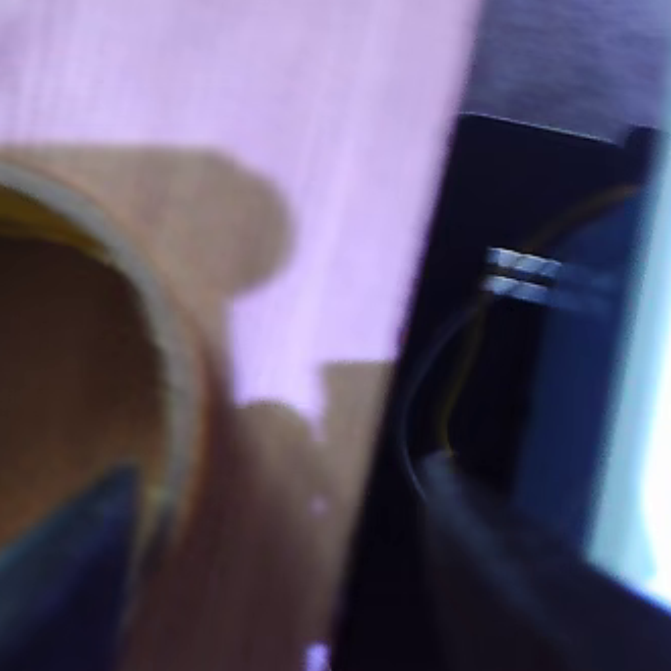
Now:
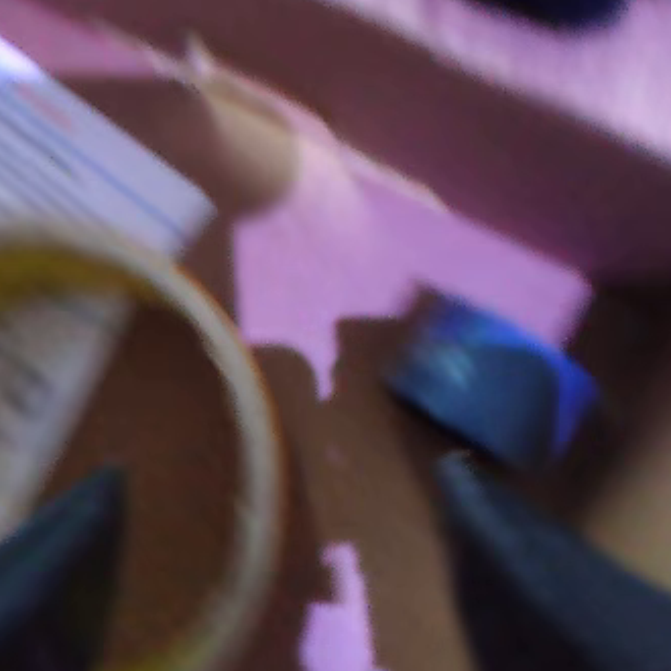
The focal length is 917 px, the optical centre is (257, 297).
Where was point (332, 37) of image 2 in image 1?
out of view
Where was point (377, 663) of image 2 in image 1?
out of view
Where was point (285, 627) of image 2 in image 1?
out of view
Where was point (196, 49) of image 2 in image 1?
out of view
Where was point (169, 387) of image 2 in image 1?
out of view
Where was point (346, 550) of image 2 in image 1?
out of view
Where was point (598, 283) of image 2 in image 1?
out of view
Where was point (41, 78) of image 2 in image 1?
out of view
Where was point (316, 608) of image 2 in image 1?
out of view
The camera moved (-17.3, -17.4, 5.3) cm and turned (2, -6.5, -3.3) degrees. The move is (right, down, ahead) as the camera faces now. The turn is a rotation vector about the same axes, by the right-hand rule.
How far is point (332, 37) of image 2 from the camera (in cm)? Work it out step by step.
Same point in image 1: out of view, so can't triangulate
Estimated depth ≈ 14.7 cm
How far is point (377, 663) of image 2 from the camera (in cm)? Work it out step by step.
Same point in image 1: out of view, so can't triangulate
Estimated depth ≈ 17.7 cm
